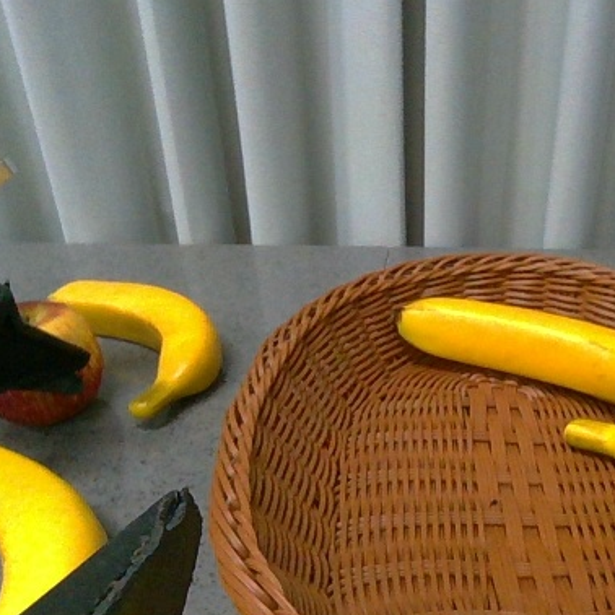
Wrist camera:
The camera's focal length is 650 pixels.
Q1. In the camera's image, would moving the curved banana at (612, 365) straight to the right head it toward the apple?
A1. no

Q2. If a detector's box slid from the apple onto the curved banana by mistake, did it slide right or left?
A2. right

